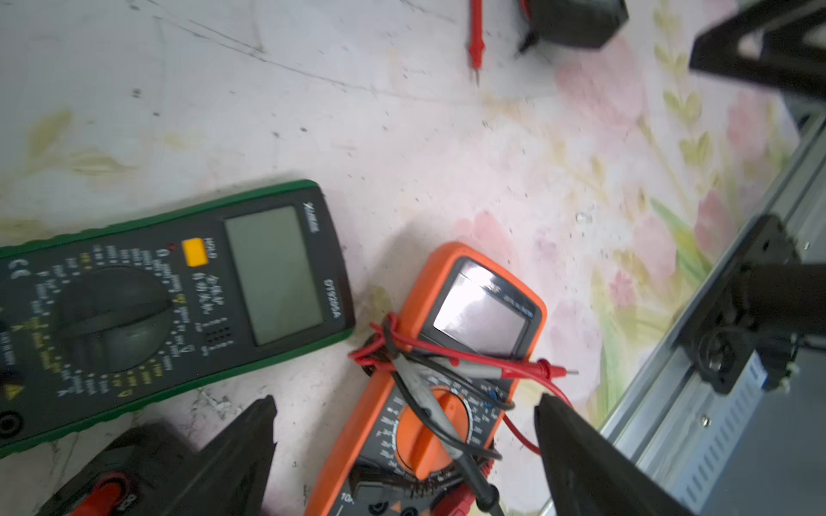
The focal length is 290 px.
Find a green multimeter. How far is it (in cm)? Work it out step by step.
Pixel: (144, 308)
Opposite edges: (140, 219), (179, 392)
Size in the image = √((179 − 140)² + (392 − 219)²) = 177 px
Actual size ≈ 7.7 cm
Distance = focal length × actual size / size in the image = 290 × 7.7 / 177 = 12.6 cm
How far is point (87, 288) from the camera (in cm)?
12.6
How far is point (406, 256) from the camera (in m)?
0.199
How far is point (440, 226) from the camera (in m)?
0.208
